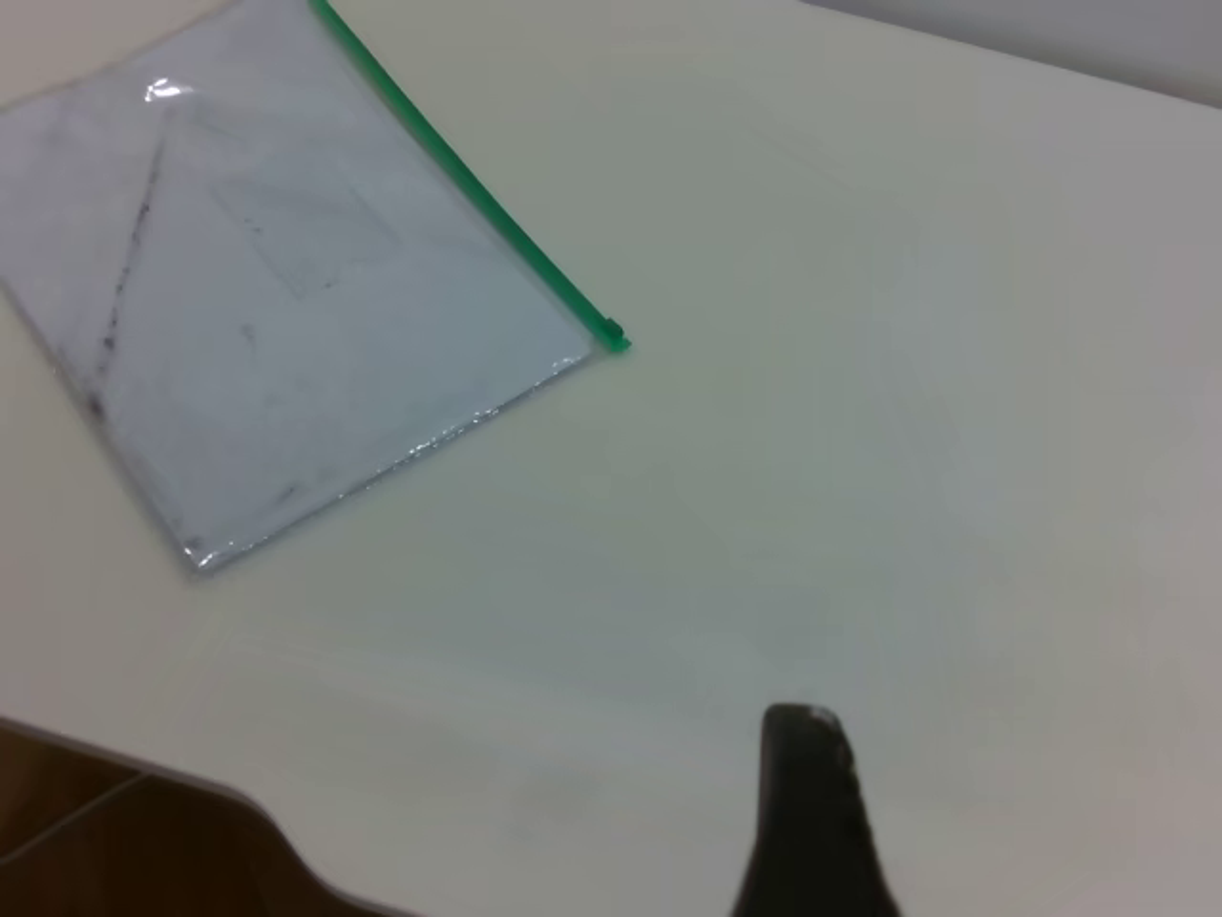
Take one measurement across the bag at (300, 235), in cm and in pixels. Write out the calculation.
Actual size: about 23.3 cm
Edge pixels: (58, 368), (451, 153)
Apparent size = sqrt((451 - 58)^2 + (368 - 153)^2) = 448 px
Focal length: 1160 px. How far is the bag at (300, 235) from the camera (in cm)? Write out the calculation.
Depth = focal length * actual size / apparent size = 1160 * 23.3 / 448 = 60.3 cm
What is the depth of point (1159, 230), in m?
0.67
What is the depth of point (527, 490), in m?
0.54
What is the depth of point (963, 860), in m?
0.47
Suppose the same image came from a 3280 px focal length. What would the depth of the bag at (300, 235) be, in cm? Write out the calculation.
Depth = focal length * actual size / apparent size = 3280 * 23.3 / 448 = 170.6 cm
